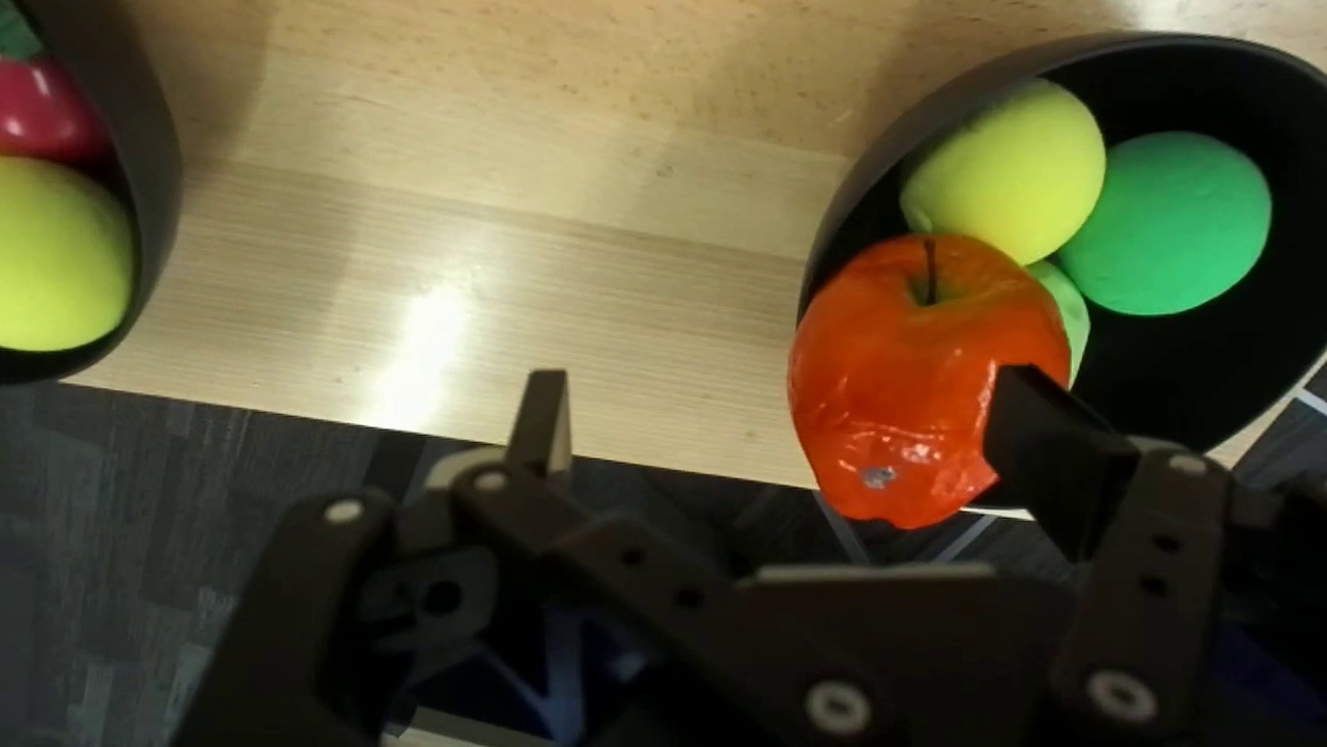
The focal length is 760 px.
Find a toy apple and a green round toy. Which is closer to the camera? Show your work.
Toy apple: at (933, 312), depth ~ 20.2 cm
Green round toy: at (1163, 250), depth ~ 23.5 cm
Comparison: 20.2 < 23.5
Answer: toy apple
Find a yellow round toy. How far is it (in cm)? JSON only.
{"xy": [1001, 188], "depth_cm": 22.6}
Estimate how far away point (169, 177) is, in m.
0.239
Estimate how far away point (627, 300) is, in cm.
31.7
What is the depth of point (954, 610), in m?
0.090
